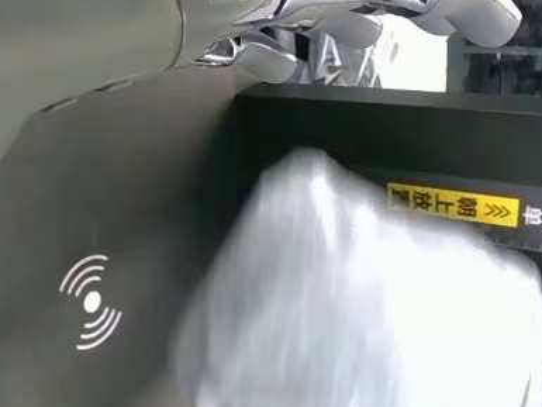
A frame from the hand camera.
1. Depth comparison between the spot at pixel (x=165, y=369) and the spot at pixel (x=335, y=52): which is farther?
The spot at pixel (x=335, y=52)
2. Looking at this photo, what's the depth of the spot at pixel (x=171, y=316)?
~392 mm
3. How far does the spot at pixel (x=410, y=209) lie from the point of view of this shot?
~392 mm
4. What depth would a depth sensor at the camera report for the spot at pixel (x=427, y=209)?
~387 mm
